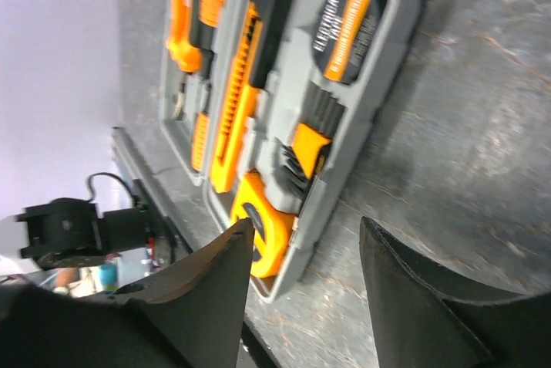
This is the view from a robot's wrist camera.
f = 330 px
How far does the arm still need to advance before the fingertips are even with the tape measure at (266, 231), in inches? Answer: 1.1 inches
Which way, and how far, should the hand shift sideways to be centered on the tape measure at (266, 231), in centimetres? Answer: left 2.5 centimetres
